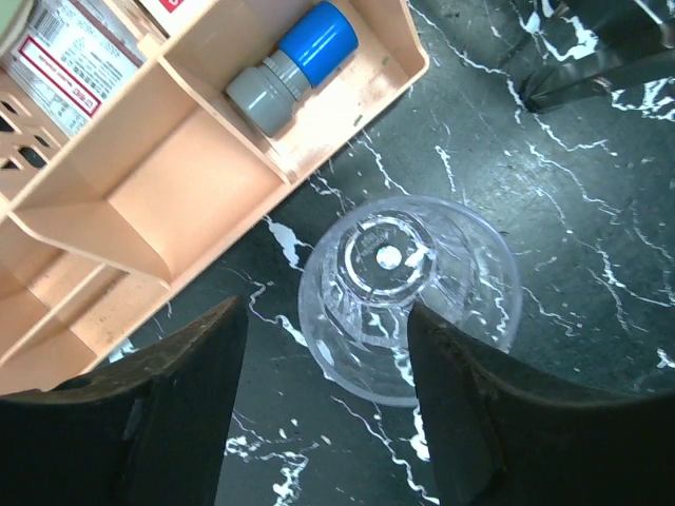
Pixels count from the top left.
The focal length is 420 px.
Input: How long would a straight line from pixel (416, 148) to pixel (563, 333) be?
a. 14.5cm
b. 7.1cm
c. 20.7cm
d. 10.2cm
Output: a. 14.5cm
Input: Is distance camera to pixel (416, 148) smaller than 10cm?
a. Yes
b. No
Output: b. No
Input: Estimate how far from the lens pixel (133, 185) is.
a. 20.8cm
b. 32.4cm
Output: a. 20.8cm
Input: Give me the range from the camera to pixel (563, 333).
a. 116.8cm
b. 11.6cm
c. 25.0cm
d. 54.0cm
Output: c. 25.0cm
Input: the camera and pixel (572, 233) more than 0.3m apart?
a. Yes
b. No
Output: b. No
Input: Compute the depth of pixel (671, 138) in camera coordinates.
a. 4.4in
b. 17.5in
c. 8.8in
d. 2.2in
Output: c. 8.8in
